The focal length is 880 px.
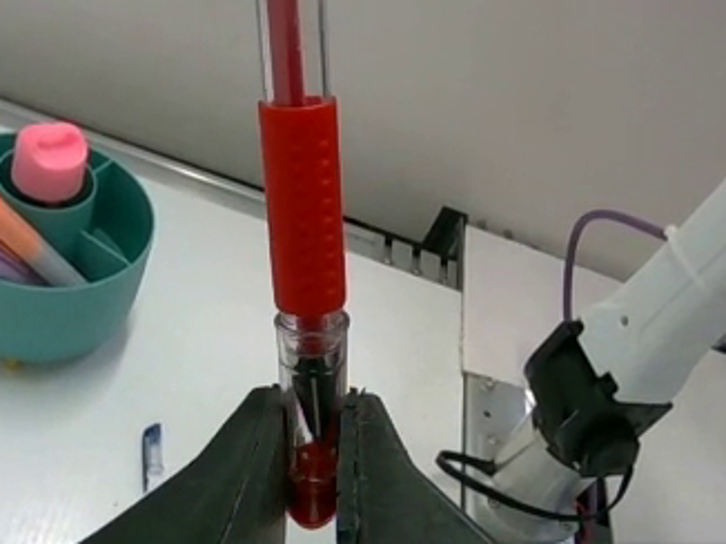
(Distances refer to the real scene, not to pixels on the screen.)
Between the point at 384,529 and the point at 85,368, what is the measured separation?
1.833ft

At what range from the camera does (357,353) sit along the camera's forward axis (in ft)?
2.349

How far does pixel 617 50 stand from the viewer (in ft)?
2.518

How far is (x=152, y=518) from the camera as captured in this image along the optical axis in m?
0.089

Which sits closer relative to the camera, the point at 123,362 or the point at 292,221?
the point at 292,221

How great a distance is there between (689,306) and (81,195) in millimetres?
376

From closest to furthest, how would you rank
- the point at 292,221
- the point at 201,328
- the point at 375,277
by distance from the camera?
the point at 292,221 → the point at 201,328 → the point at 375,277

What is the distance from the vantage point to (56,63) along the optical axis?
0.822 metres

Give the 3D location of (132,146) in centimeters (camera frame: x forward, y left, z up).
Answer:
(82.4, 21.8, 11.8)

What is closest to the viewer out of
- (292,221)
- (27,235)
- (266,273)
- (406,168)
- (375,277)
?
(292,221)

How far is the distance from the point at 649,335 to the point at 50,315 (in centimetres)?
36.6

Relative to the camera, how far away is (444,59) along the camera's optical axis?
0.784 m

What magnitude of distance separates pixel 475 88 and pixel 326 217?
71.1 cm

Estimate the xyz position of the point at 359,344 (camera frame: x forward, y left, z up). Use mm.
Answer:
(723, 3, -60)

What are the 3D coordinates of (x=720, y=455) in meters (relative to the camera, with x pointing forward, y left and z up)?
(0.785, -0.323, -0.166)

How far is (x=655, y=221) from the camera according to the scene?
890 mm

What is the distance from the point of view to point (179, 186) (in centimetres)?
80.1

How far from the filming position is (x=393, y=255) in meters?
0.852

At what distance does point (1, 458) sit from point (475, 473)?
335 millimetres

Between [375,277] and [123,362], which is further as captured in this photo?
[375,277]

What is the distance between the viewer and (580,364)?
0.555m

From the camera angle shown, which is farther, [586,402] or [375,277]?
[375,277]

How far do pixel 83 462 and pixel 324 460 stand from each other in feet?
1.525
